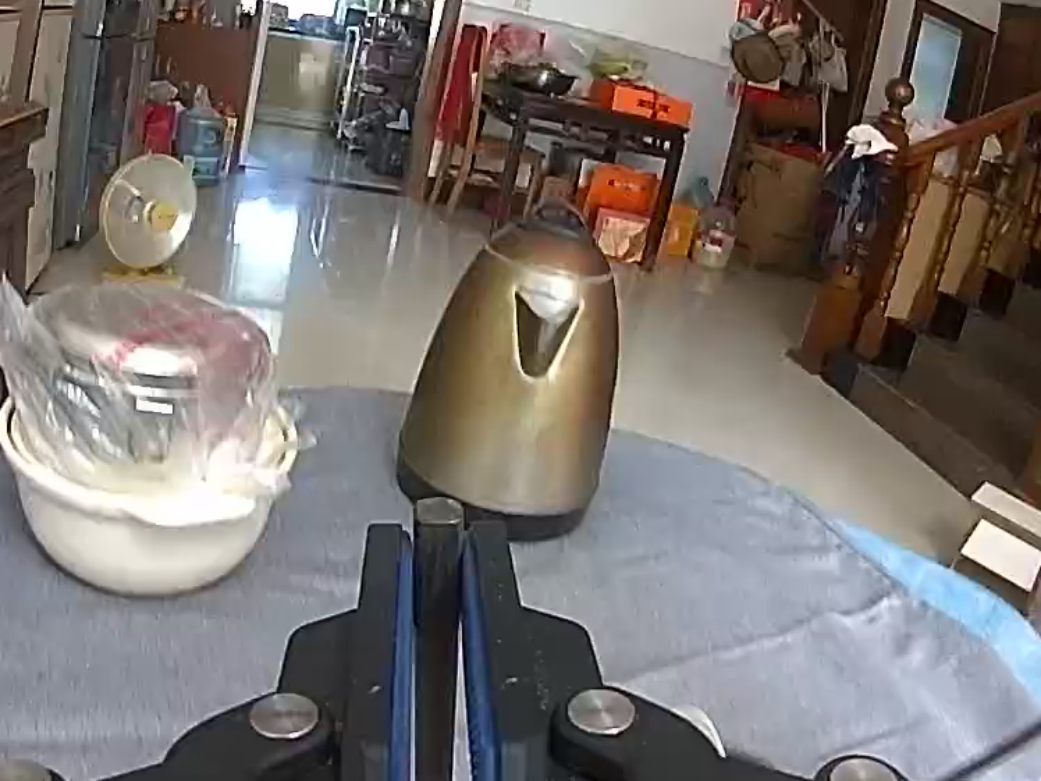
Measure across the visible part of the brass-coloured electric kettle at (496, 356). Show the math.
Real size ≈ 13.4 cm
Endpoints: (432, 338), (613, 391)
Apparent size = √((613 - 432)² + (391 - 338)²) = 189 px
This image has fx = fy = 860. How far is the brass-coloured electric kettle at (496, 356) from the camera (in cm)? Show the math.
Depth = focal length · real size / apparent size = 860 · 13.4 / 189 = 61.0 cm
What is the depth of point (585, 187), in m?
4.28
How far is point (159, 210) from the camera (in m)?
2.48
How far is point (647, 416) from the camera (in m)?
2.45
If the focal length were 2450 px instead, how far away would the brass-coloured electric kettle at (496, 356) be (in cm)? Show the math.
Depth = focal length · real size / apparent size = 2450 · 13.4 / 189 = 173.7 cm
